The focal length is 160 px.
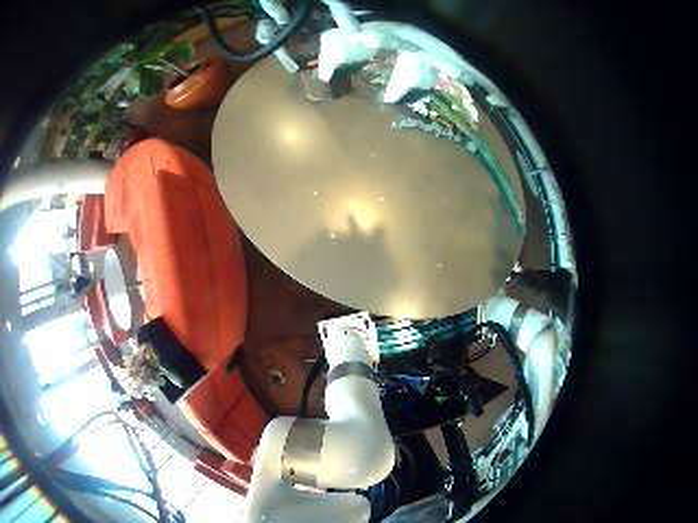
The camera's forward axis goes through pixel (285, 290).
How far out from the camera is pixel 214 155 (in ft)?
1.01

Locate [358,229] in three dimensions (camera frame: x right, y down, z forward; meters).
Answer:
(0.133, -0.108, 0.268)

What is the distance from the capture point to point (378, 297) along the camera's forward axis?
0.28 meters

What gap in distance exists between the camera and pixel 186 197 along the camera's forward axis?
643 mm

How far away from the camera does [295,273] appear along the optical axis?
0.32 metres

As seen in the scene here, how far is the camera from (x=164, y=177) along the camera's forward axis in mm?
539

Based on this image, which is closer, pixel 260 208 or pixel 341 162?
pixel 341 162

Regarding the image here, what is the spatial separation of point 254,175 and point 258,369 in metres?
1.40

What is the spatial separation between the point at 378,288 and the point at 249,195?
1.051 feet

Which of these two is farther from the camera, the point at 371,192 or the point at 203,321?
the point at 203,321

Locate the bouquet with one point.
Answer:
[448,99]

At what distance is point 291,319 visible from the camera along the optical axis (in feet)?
3.67

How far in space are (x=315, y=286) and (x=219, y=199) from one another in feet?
2.88

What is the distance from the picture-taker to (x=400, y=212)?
0.777 ft

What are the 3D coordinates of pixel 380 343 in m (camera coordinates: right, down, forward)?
(0.245, 0.137, 0.370)

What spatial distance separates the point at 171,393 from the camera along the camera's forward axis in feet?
2.26

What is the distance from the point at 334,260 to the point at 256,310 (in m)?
0.96

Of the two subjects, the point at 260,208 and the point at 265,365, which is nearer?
the point at 260,208

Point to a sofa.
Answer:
[175, 240]
